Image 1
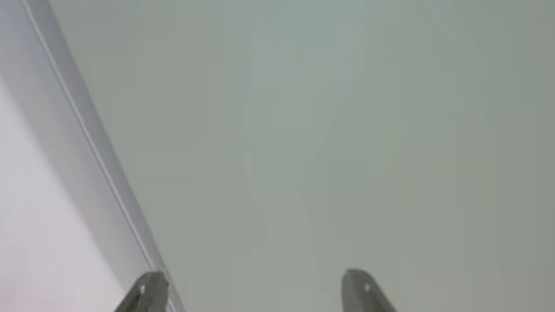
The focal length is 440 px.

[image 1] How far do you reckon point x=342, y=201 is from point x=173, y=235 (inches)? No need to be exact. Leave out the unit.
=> 5
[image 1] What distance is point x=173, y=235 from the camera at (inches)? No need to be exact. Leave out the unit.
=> 12
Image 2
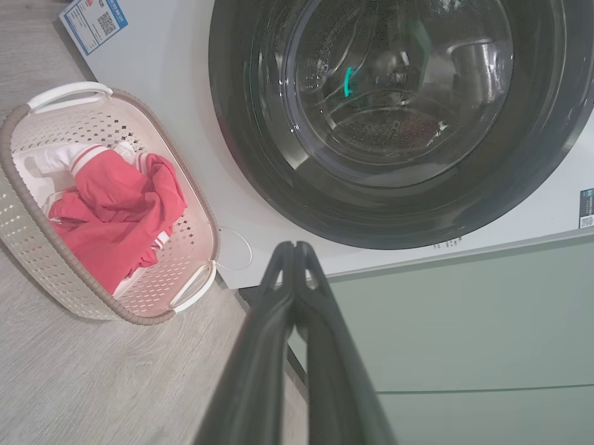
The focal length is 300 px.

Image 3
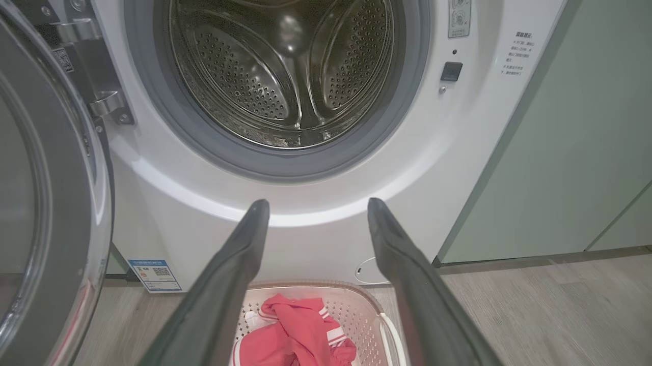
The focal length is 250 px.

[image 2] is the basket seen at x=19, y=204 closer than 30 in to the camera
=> yes
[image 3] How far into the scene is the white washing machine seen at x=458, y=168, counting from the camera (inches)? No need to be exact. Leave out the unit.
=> 15
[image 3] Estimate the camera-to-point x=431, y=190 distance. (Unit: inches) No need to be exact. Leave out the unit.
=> 16
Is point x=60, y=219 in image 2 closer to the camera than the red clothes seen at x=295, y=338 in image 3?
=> no
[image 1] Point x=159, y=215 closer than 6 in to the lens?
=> no
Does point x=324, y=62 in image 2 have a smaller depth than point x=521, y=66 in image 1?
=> no
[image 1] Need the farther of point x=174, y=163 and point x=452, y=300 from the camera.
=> point x=452, y=300
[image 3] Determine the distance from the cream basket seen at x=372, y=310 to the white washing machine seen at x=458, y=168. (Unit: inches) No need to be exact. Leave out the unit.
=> 11
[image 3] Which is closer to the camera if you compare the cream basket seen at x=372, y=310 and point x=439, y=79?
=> point x=439, y=79
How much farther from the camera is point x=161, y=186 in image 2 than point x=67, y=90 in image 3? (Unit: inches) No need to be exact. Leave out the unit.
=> 12
